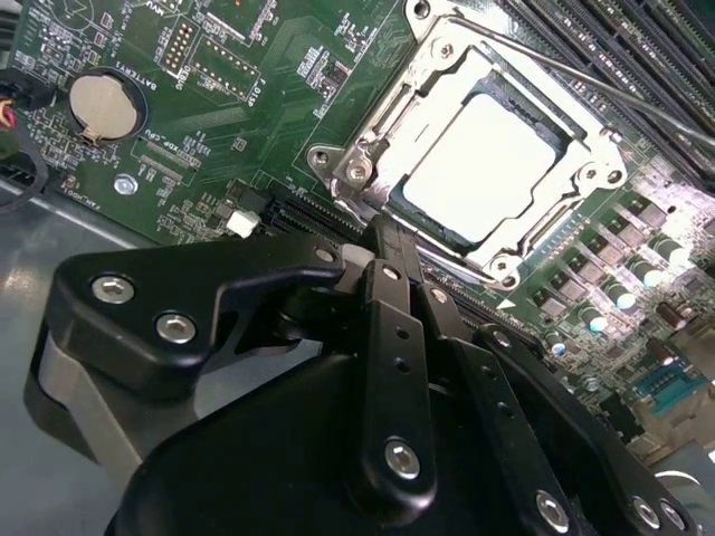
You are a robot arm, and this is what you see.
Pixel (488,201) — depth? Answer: about 161 mm
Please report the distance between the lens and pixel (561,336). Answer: about 207 mm
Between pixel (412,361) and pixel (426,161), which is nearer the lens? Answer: pixel (412,361)
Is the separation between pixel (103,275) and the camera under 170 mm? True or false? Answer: true
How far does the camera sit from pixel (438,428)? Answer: about 81 mm
